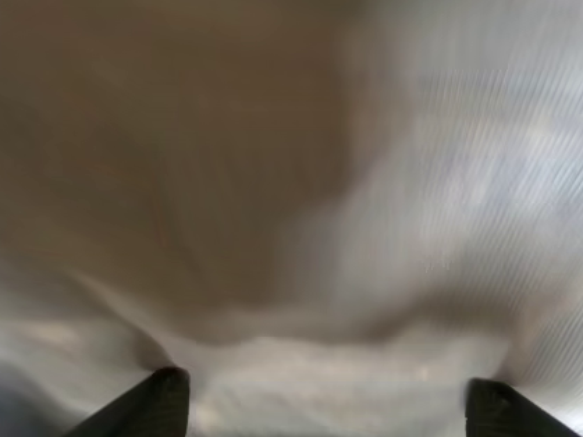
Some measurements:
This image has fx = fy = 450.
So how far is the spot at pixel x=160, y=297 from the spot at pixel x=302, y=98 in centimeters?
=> They're about 5cm apart.
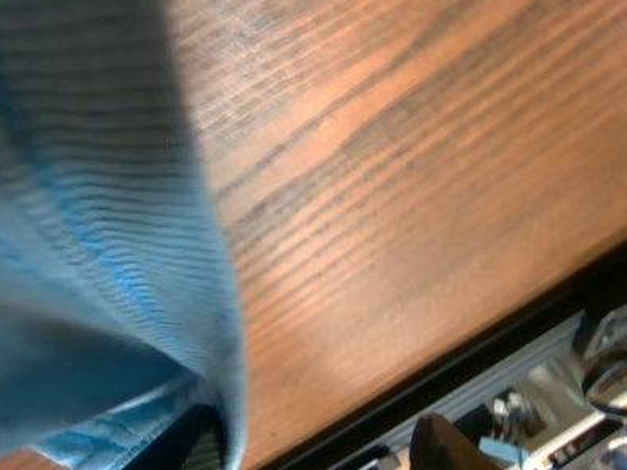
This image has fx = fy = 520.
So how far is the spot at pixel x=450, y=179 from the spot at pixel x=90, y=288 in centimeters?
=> They're about 10cm apart.
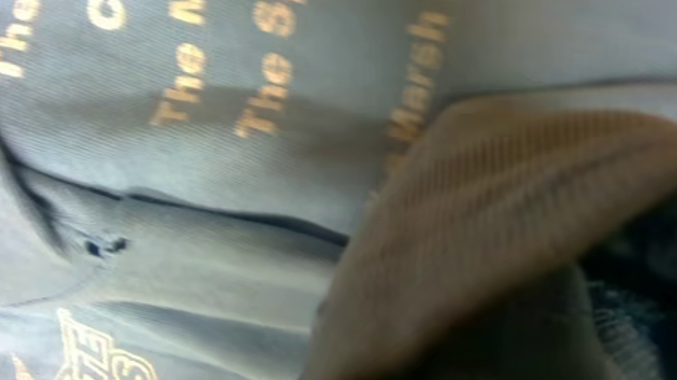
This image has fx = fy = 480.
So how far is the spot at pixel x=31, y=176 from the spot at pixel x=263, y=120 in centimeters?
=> They're about 6cm apart.
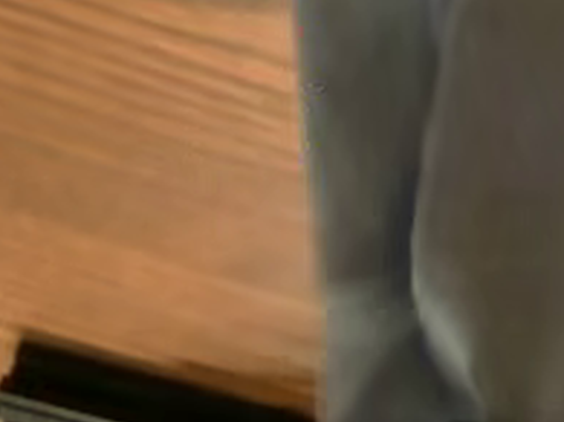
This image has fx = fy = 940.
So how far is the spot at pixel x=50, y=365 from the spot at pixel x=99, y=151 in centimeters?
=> They're about 13cm apart.
